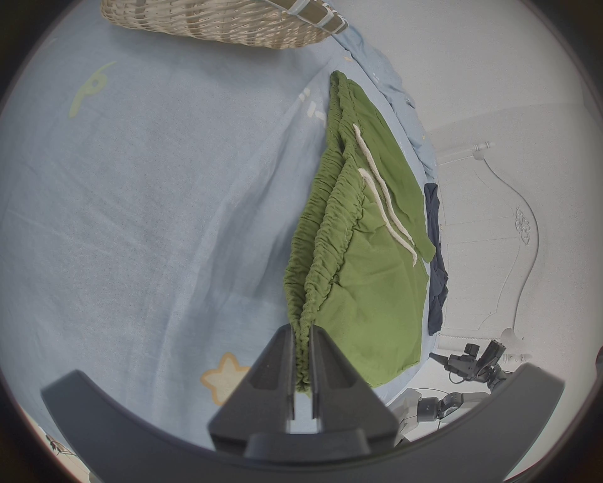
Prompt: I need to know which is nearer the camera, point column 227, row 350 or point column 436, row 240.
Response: Point column 227, row 350.

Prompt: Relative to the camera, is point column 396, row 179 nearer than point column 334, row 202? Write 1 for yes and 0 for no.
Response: 0

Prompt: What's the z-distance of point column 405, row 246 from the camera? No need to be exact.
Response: 21 cm.

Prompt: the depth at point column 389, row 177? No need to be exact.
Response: 20 cm.

